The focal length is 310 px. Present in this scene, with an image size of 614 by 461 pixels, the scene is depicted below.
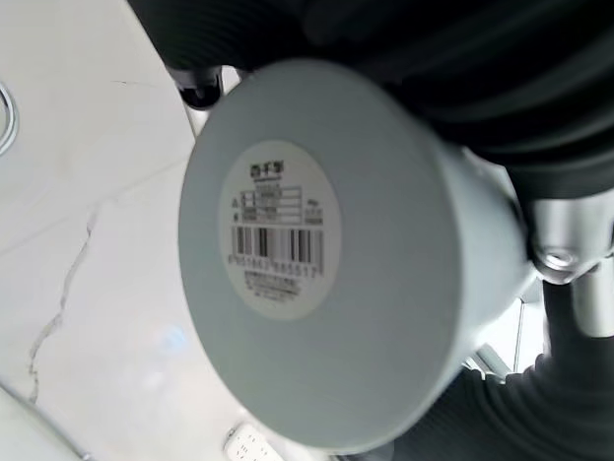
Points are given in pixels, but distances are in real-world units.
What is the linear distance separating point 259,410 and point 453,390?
0.071 meters

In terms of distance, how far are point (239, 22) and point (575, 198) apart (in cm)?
8.0

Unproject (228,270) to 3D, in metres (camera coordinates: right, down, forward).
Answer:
(-0.020, 0.010, 0.079)

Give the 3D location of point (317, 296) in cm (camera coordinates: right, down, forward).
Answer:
(0.2, 1.4, 6.3)

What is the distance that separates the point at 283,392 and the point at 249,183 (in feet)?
0.162

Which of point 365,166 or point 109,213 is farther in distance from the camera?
point 109,213

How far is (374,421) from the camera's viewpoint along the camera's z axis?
57mm

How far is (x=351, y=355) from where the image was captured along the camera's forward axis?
5.9 cm

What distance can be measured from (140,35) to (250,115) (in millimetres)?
982

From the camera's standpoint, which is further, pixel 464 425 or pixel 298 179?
pixel 464 425

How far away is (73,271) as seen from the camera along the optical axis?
59.5cm

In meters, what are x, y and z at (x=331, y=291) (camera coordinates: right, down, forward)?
(0.005, 0.012, 0.061)

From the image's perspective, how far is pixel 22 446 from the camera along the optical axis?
45.7 cm

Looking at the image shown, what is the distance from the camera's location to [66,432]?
493mm

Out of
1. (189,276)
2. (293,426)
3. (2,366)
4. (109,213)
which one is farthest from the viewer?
(109,213)

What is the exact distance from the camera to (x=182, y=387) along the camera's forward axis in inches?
24.16

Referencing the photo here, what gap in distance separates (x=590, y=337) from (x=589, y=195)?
0.207ft

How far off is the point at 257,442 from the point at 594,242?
0.751m

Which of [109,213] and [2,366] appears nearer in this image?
[2,366]

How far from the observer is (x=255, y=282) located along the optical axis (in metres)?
0.073

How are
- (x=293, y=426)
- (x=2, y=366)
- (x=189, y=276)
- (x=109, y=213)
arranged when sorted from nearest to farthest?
(x=293, y=426) → (x=189, y=276) → (x=2, y=366) → (x=109, y=213)

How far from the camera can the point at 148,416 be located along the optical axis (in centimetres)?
56.2

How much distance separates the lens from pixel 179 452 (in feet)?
1.853
